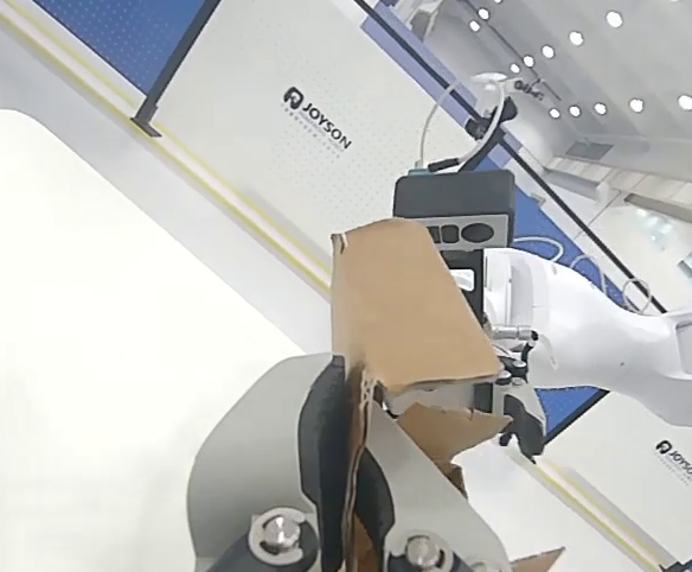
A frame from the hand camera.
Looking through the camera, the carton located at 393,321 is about 4.5 in away.
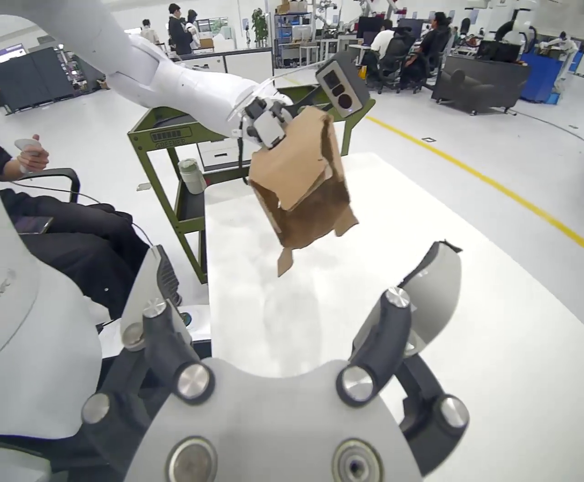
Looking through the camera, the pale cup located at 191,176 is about 35.6 in away.
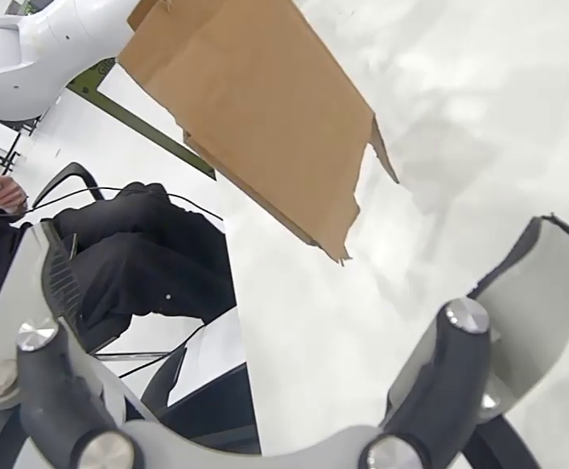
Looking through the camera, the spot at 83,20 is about 14.8 in away.
